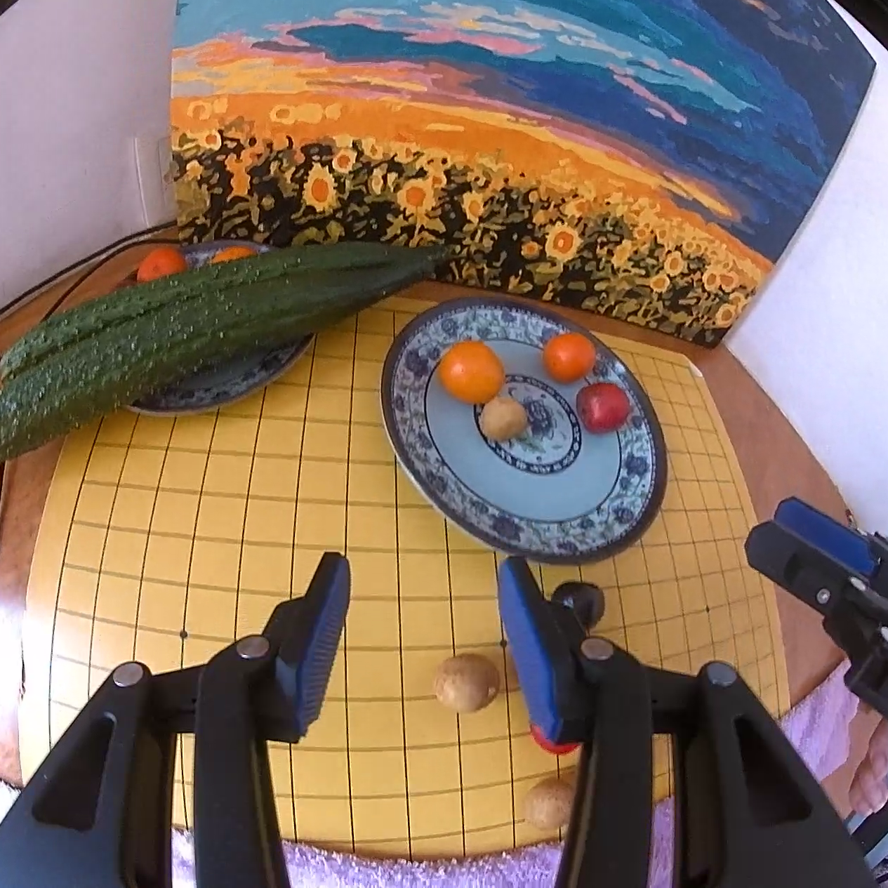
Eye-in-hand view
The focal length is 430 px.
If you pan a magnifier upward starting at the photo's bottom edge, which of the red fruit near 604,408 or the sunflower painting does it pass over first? the red fruit
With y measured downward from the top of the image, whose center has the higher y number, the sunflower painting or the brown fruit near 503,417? the brown fruit
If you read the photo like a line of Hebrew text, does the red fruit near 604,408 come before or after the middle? before
